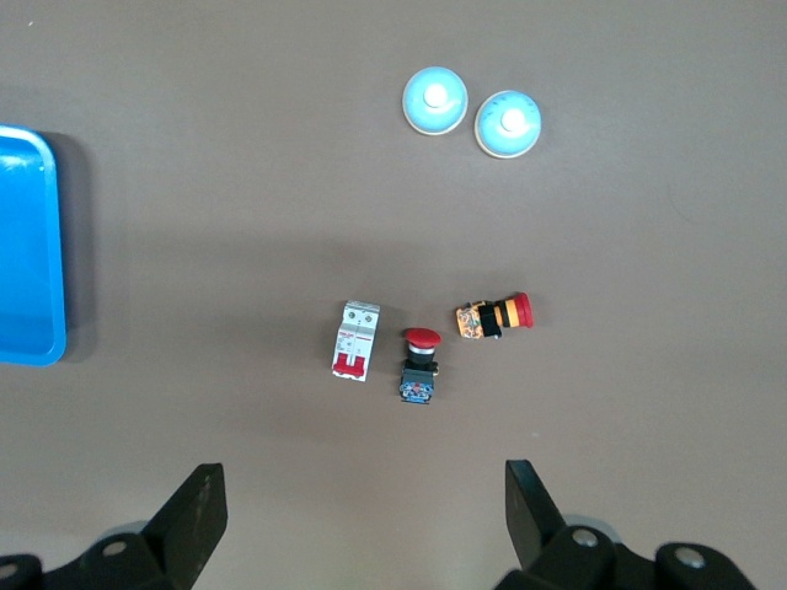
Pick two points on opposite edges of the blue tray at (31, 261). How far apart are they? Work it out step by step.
Real span ≈ 25.6 cm
Opposite edges: (33, 133), (33, 364)
Span in the image = 364 - 133 = 231 px
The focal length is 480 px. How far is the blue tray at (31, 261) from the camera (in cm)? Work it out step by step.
Depth = focal length * real span / span in the image = 480 * 25.6 / 231 = 53.2 cm
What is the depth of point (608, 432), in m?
0.546
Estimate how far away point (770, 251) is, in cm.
48.9
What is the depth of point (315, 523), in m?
0.600
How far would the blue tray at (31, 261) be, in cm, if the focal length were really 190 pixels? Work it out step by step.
Depth = focal length * real span / span in the image = 190 * 25.6 / 231 = 21.1 cm
